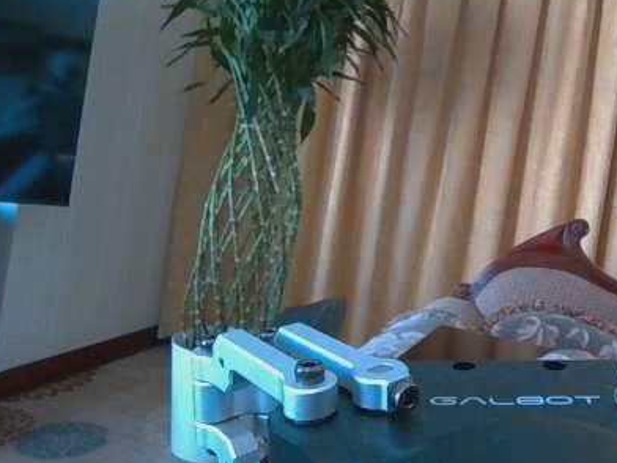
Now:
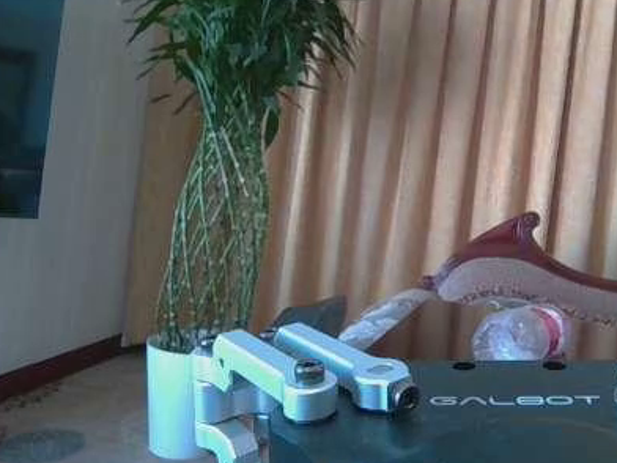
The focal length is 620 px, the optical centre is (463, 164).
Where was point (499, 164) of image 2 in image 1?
[548, 166]
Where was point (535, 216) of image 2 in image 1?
[584, 224]
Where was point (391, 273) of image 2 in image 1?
[429, 279]
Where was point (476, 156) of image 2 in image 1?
[523, 157]
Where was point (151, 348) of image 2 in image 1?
[175, 345]
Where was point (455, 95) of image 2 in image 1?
[503, 91]
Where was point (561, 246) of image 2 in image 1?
[611, 258]
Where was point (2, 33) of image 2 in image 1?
[38, 17]
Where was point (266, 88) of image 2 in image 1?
[302, 79]
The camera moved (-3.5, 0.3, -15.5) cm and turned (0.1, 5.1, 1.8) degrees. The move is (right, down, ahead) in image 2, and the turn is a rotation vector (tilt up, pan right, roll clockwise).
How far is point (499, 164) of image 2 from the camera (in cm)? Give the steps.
Same point in image 1: (548, 166)
Lens distortion: small
Corrected for the turn = (548, 166) rotated by (-0.1, -5.1, -1.8) degrees = (492, 165)
Disparity in x = 492 − 499 = -7 px, too small to triangulate
Depth by eye ≈ 257.5 cm
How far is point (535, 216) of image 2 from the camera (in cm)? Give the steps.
Same point in image 1: (584, 224)
Lens distortion: small
Corrected for the turn = (584, 224) rotated by (-0.1, -5.1, -1.8) degrees = (529, 221)
Disparity in x = 529 − 535 = -6 px, too small to triangulate
Depth by eye ≈ 205.7 cm
